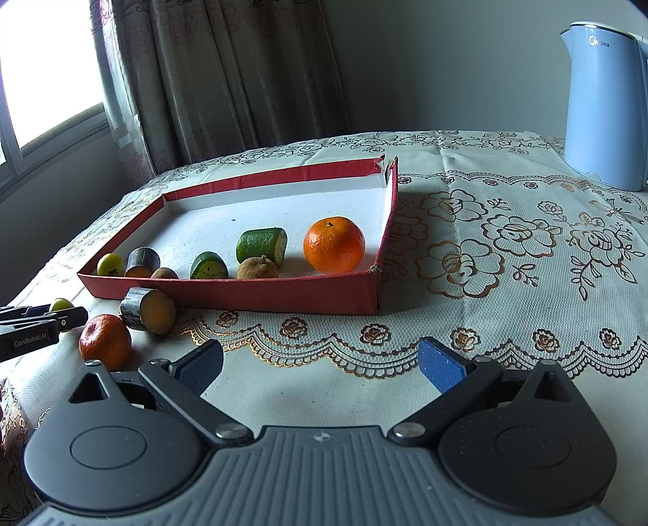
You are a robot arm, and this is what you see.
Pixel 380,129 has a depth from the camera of 116.1 centimeters.
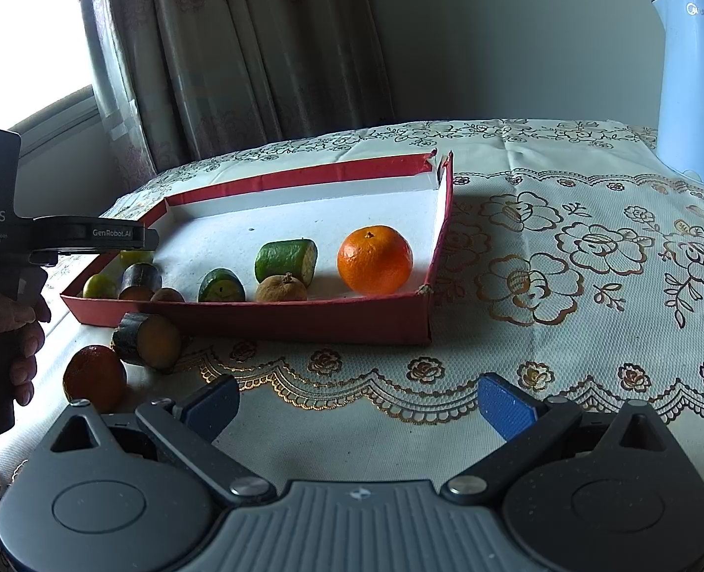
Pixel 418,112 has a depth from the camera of 118.0 centimeters.
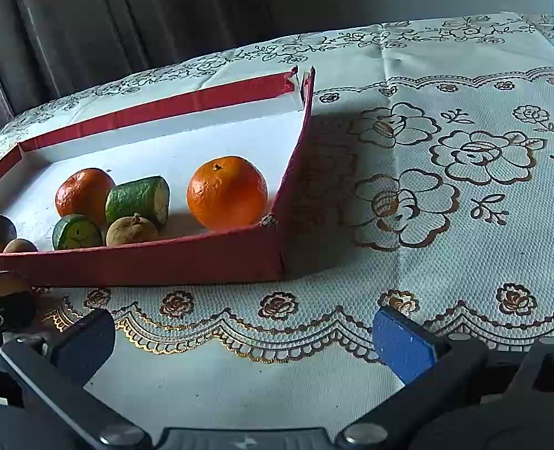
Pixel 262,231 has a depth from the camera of 18.0 centimeters.
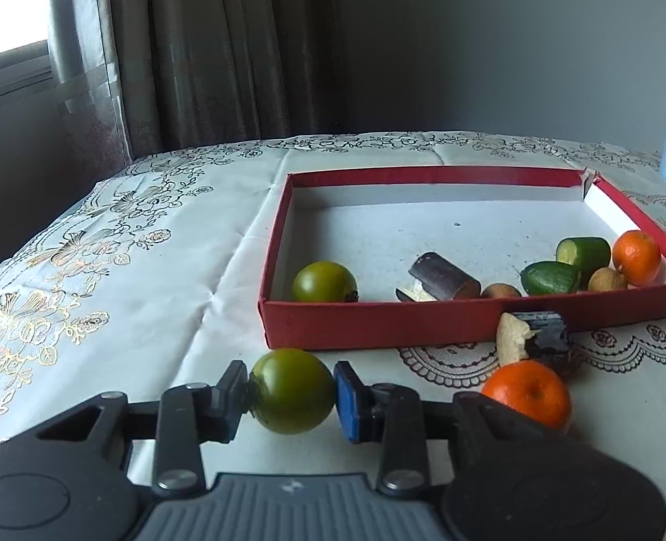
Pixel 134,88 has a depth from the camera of 58.1 centimeters.
